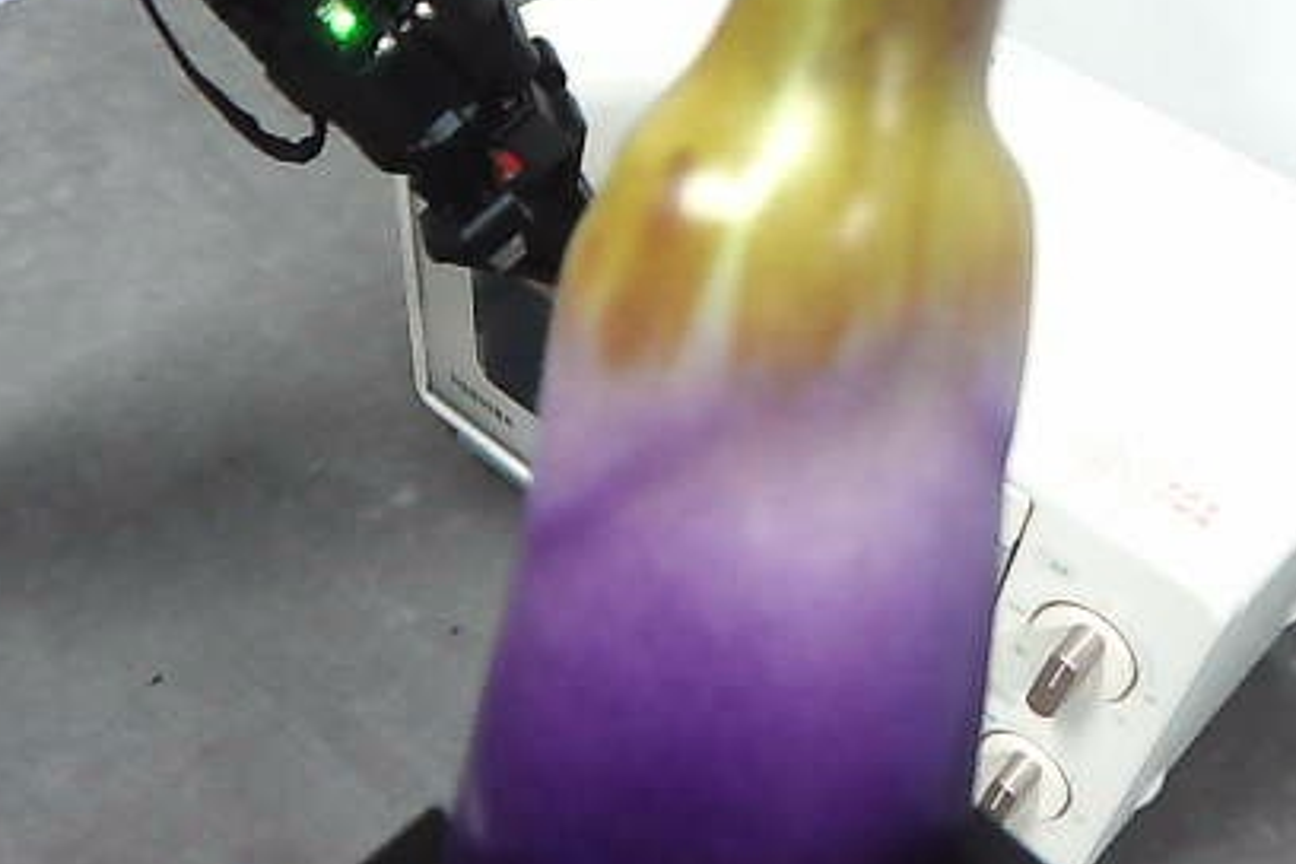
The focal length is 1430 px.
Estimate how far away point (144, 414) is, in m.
0.683
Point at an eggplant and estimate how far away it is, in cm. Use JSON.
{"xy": [713, 795], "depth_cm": 8.8}
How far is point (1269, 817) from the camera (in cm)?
59.1
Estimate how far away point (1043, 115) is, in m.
0.550
